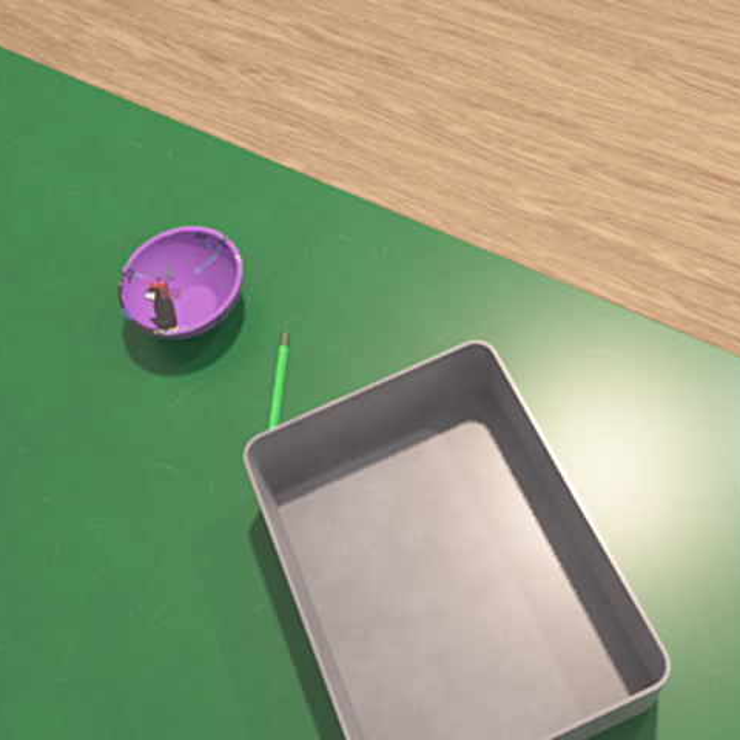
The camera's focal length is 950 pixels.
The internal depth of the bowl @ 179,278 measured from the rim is 42 millimetres.
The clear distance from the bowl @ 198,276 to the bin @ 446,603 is 137 millimetres.
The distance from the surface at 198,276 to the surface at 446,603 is 375 millimetres.
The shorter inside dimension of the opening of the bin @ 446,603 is 196 millimetres.
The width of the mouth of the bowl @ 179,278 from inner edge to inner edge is 104 millimetres.
